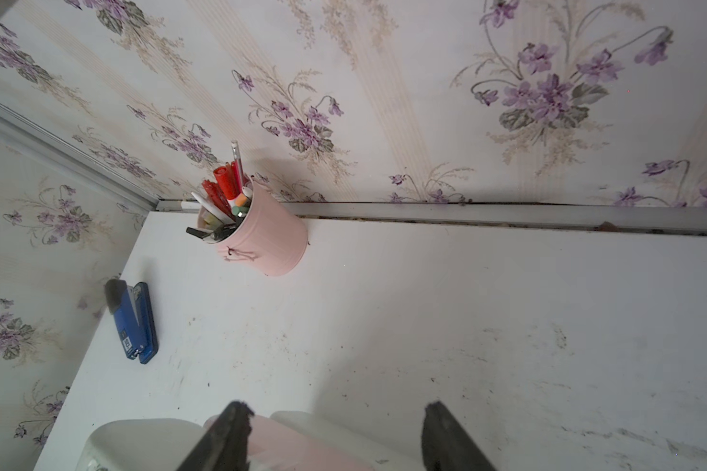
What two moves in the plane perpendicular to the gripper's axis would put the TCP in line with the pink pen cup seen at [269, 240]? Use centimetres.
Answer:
Left: 7.6 cm, then down: 9.5 cm.
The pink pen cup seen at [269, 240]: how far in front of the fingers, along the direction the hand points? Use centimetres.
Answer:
29.4 cm.
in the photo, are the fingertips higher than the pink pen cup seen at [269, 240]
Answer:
No.
